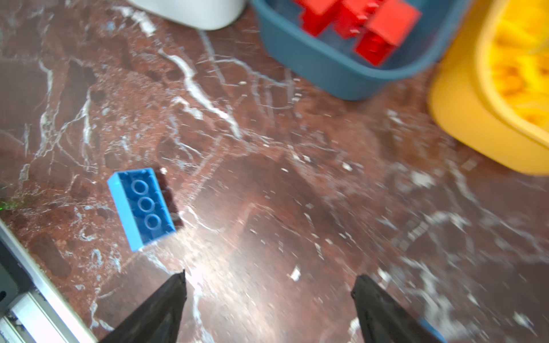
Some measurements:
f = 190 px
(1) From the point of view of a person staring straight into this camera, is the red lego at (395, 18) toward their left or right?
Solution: left
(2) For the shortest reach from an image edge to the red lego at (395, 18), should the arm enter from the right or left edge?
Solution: right
